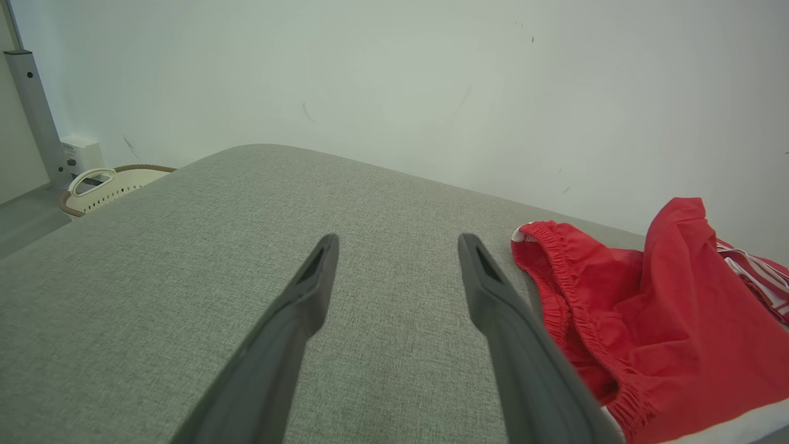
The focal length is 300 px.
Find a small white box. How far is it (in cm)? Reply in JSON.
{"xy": [83, 153], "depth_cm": 67.6}
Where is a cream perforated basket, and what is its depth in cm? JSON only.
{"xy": [132, 176], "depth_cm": 68.7}
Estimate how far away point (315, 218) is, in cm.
29.5
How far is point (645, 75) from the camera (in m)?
0.491
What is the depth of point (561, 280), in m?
0.235
